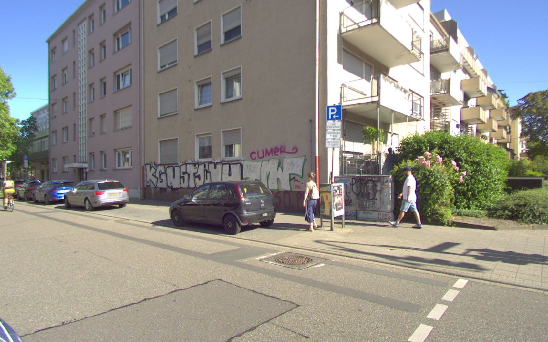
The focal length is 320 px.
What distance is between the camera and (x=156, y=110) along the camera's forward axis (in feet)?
63.4

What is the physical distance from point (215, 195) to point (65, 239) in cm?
438

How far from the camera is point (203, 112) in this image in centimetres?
1638

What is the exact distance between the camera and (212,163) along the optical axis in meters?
15.9

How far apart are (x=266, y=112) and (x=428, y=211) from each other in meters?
7.25

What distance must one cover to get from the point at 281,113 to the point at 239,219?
19.7ft

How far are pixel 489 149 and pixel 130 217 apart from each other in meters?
13.1

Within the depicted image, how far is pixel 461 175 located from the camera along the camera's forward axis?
949cm

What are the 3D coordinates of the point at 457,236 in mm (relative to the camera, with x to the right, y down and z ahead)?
(4321, 1499, 7762)

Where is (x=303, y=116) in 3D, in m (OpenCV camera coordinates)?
(1.13, -2.03, 12.44)

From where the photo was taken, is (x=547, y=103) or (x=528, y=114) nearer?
(x=547, y=103)

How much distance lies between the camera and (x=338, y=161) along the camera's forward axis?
12.2 metres

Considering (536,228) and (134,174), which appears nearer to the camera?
(536,228)

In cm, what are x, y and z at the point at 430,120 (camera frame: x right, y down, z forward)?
(1072, -337, 2251)

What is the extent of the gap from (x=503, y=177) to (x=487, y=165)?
4.86 feet

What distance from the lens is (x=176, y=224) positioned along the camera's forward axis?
33.6 ft

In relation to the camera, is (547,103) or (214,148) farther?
(547,103)

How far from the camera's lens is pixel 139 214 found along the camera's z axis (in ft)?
45.1

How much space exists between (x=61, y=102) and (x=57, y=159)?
5.40m

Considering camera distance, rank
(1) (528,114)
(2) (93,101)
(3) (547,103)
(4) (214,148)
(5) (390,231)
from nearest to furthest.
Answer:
(5) (390,231) < (4) (214,148) < (2) (93,101) < (3) (547,103) < (1) (528,114)

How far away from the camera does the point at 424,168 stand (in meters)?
9.61

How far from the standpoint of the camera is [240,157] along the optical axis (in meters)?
14.8

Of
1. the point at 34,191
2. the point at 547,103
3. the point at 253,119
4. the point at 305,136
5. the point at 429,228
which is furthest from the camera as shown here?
the point at 547,103
